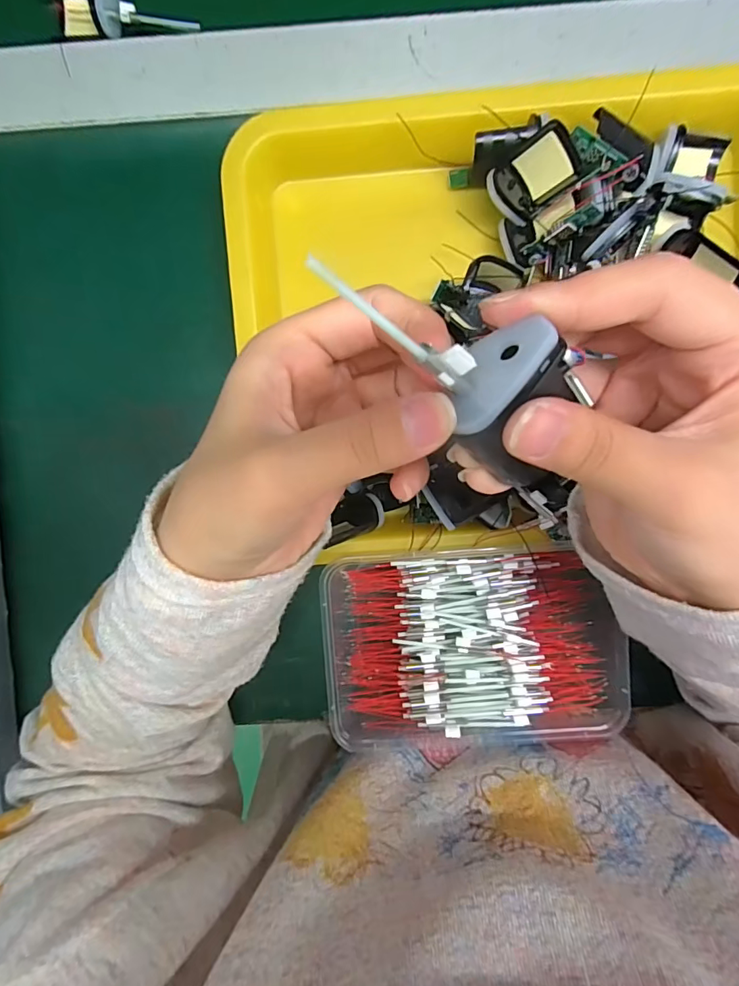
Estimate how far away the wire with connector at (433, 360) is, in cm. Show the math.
Edges: (308, 255), (456, 384)
True size ≈ 4.3 cm
Size in the image = √((456 - 308)² + (384 - 255)²) = 196 px
Focal length ≈ 470 px
Depth = focal length · true size / size in the image = 470 · 4.3 / 196 = 10.3 cm
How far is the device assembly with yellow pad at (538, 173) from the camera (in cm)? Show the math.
Edges: (494, 206), (571, 139)
True size ≈ 5.7 cm
Size in the image = √((571 - 494)² + (206 - 139)²) = 102 px
Depth = focal length · true size / size in the image = 470 · 5.7 / 102 = 26.3 cm
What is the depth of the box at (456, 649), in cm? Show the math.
Edges: (325, 655), (628, 642)
True size ≈ 18.0 cm
Size in the image = √((628 - 325)² + (655 - 642)²) = 303 px
Depth = focal length · true size / size in the image = 470 · 18.0 / 303 = 27.9 cm
